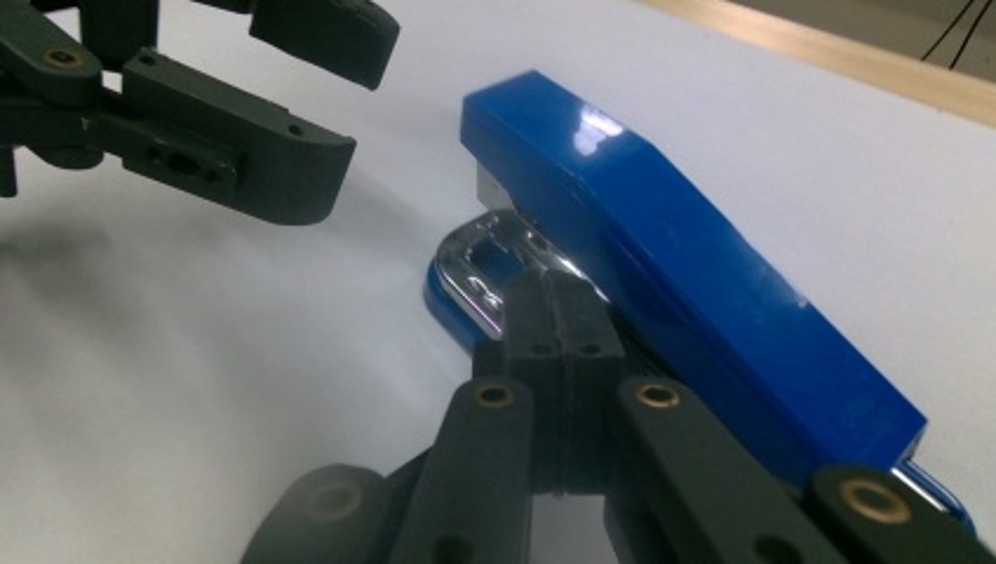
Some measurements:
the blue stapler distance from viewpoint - 10 cm.
